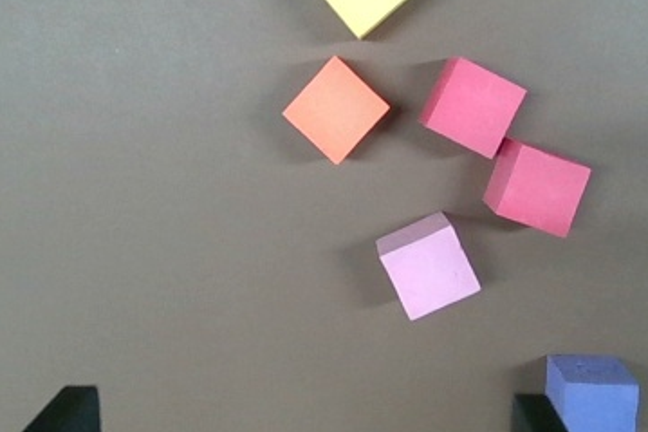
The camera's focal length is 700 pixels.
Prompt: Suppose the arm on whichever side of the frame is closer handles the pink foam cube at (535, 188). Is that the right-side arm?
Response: yes

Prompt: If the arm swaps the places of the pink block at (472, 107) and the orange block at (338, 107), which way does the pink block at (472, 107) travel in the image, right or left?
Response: left

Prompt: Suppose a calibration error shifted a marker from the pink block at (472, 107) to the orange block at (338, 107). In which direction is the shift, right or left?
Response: left

